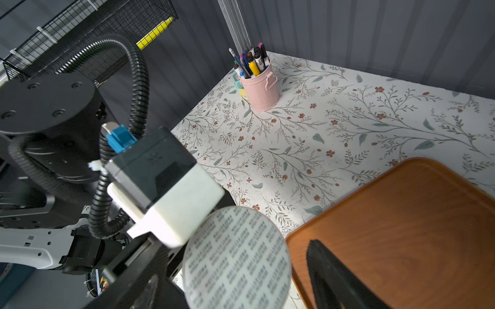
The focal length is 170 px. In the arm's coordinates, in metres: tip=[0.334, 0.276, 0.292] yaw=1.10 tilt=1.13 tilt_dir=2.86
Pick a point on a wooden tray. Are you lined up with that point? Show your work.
Wooden tray: at (410, 232)
Going straight down, the gripper lands at: (240, 250)
Gap right in the picture ≈ 0.179 m
Gap up in the picture ≈ 0.051 m
Picture right, in the arm's axes = (cos(yaw), sin(yaw)) = (cos(1.10), sin(1.10)) = (0.454, 0.891)
Picture up, in the arm's axes = (-sin(yaw), cos(yaw)) = (-0.891, 0.454)
Move = gap right × picture right + gap up × picture up = 0.179 × (0.454, 0.891) + 0.051 × (-0.891, 0.454) = (0.036, 0.183) m
Goal = tip + move = (0.334, 0.276) + (0.036, 0.183) = (0.370, 0.459) m
Distance to move = √(0.036² + 0.183²) = 0.187 m
Lined up (within 0.02 m)? 0.187 ≥ 0.02, so no
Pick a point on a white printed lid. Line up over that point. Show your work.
White printed lid: at (236, 269)
Going straight down, the gripper lands at: (240, 250)
Gap right in the picture ≈ 0.004 m
Gap up in the picture ≈ -0.010 m
Picture right, in the arm's axes = (cos(yaw), sin(yaw)) = (cos(1.10), sin(1.10)) = (0.454, 0.891)
Picture up, in the arm's axes = (-sin(yaw), cos(yaw)) = (-0.891, 0.454)
Move = gap right × picture right + gap up × picture up = 0.004 × (0.454, 0.891) + (-0.010) × (-0.891, 0.454) = (0.011, -0.001) m
Goal = tip + move = (0.334, 0.276) + (0.011, -0.001) = (0.345, 0.275) m
Distance to move = √(0.011² + (-0.001)²) = 0.011 m
Lined up before the move (within 0.02 m)? 0.011 < 0.02, so yes
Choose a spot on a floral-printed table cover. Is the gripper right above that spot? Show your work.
Floral-printed table cover: at (291, 157)
Going straight down, the gripper lands at: (240, 250)
Gap right in the picture ≈ 0.026 m
Gap up in the picture ≈ 0.223 m
Picture right, in the arm's axes = (cos(yaw), sin(yaw)) = (cos(1.10), sin(1.10)) = (0.454, 0.891)
Picture up, in the arm's axes = (-sin(yaw), cos(yaw)) = (-0.891, 0.454)
Move = gap right × picture right + gap up × picture up = 0.026 × (0.454, 0.891) + 0.223 × (-0.891, 0.454) = (-0.187, 0.124) m
Goal = tip + move = (0.334, 0.276) + (-0.187, 0.124) = (0.147, 0.400) m
Distance to move = √((-0.187)² + 0.124²) = 0.224 m
Lined up (within 0.02 m)? 0.224 ≥ 0.02, so no
